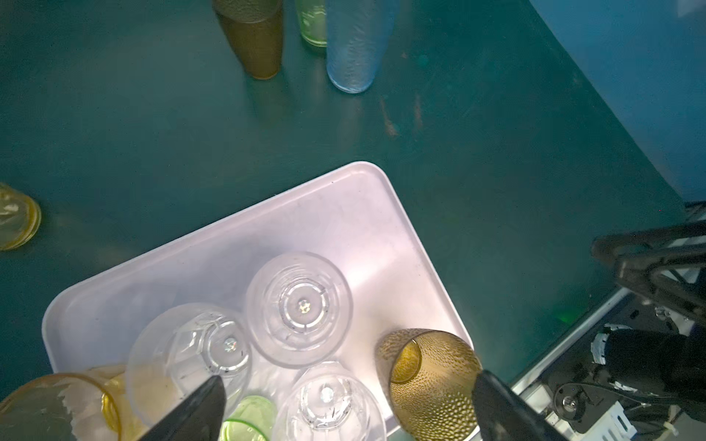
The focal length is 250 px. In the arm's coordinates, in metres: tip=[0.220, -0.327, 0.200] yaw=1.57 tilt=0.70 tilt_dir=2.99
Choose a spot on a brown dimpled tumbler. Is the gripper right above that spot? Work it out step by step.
Brown dimpled tumbler: at (248, 19)
Going straight down, the gripper lands at: (329, 343)
Error right in the image ~ -0.084 m
Error up in the image ~ 0.293 m
Image right, in the arm's axes = (cos(yaw), sin(yaw)) = (cos(1.57), sin(1.57)) = (0.001, 1.000)
Image up, in the arm's axes = (-sin(yaw), cos(yaw)) = (-1.000, 0.001)
Move = error right * image right + error up * image up = -0.084 * (0.001, 1.000) + 0.293 * (-1.000, 0.001) = (-0.293, -0.084) m
Target = tip + move = (0.220, -0.327) + (-0.293, -0.084) = (-0.073, -0.411) m
Distance to move = sqrt((-0.293)**2 + (-0.084)**2) = 0.305 m
Lined up (within 0.02 m)? 0.305 >= 0.02, so no
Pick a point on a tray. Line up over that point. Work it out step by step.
Tray: at (339, 216)
Going straight down, the gripper lands at: (329, 343)
Error right in the image ~ 0.016 m
Error up in the image ~ 0.123 m
Image right, in the arm's axes = (cos(yaw), sin(yaw)) = (cos(1.57), sin(1.57)) = (0.001, 1.000)
Image up, in the arm's axes = (-sin(yaw), cos(yaw)) = (-1.000, 0.001)
Move = error right * image right + error up * image up = 0.016 * (0.001, 1.000) + 0.123 * (-1.000, 0.001) = (-0.123, 0.016) m
Target = tip + move = (0.220, -0.327) + (-0.123, 0.016) = (0.097, -0.311) m
Distance to move = sqrt((-0.123)**2 + 0.016**2) = 0.124 m
Lined up before the move (within 0.02 m)? 0.124 >= 0.02, so no
